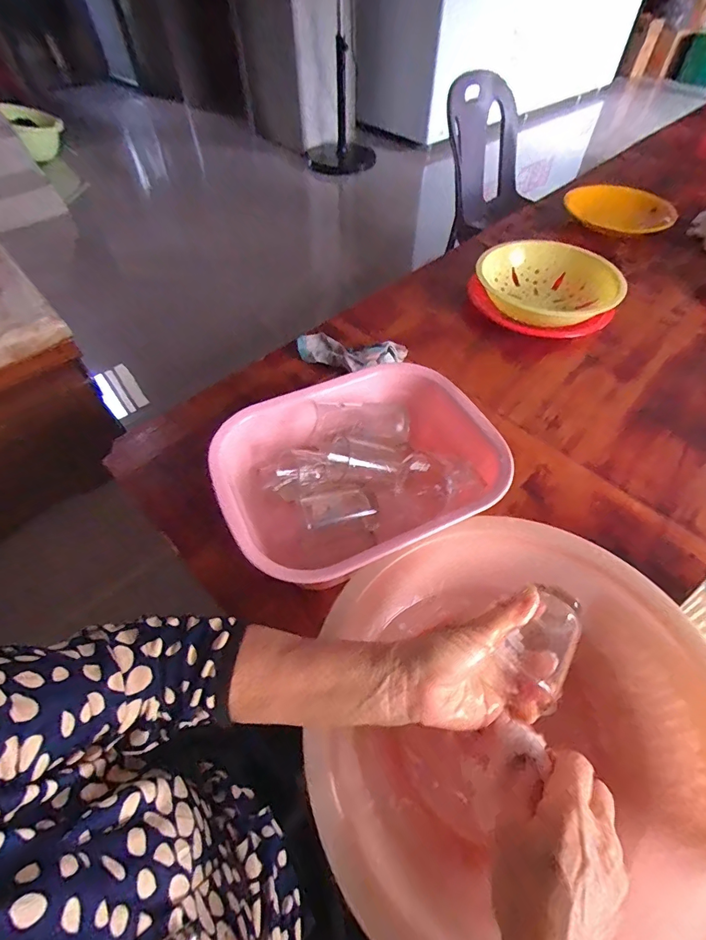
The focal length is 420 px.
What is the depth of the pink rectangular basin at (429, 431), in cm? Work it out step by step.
Edge pixels: (227, 528), (475, 405)
True size ≈ 33.3 cm
Size in pixels = √((475 - 227)² + (528 - 405)²) = 277 px
Depth = focal length × true size / size in pixels = 420 × 33.3 / 277 = 50.5 cm
